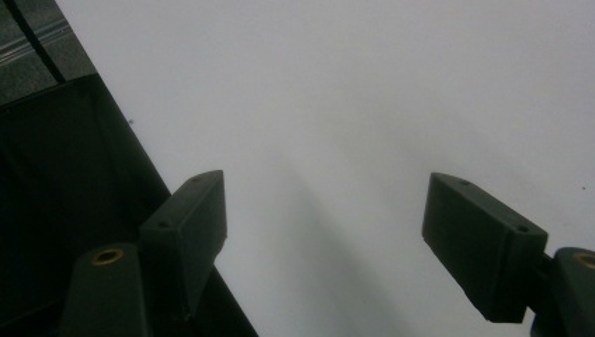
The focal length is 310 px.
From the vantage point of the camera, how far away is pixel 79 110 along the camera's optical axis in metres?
0.289

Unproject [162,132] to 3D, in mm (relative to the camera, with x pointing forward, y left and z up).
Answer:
(184, 81, 22)

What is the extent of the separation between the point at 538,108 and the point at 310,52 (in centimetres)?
14.8

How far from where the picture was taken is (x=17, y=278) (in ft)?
0.704

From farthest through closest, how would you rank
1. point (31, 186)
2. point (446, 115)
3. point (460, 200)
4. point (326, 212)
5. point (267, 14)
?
point (31, 186), point (267, 14), point (446, 115), point (326, 212), point (460, 200)

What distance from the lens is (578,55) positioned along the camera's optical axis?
0.672 ft

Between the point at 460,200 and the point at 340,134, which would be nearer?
the point at 460,200

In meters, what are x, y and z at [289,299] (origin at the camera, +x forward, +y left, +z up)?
(0.145, 0.003, -0.063)

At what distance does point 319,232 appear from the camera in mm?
158

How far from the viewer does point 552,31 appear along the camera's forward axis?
0.213 m

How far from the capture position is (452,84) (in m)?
0.195

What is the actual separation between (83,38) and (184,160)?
0.427ft

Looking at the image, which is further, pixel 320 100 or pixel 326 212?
pixel 320 100

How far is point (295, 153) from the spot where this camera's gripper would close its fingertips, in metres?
0.066

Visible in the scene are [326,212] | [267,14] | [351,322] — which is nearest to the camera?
[351,322]

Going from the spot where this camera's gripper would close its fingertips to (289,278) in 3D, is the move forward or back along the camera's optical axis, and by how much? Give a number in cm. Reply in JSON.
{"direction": "forward", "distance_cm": 3.7}

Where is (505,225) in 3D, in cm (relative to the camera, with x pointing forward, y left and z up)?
(6.9, -4.8, -1.3)

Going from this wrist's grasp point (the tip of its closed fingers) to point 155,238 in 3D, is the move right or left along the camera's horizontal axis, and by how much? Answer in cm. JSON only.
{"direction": "left", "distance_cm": 3.9}

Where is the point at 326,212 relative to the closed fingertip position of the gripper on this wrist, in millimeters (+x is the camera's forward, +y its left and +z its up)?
(50, -7, -17)

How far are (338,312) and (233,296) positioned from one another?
1.98 inches

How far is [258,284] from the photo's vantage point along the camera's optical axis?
148mm

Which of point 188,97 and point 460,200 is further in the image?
point 188,97

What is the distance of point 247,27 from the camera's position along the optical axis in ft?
0.716

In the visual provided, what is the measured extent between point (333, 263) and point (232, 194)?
2.54 inches

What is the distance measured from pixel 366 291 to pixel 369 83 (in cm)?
12.5

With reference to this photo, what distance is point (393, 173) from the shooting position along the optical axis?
170 millimetres

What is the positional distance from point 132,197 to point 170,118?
9.6cm
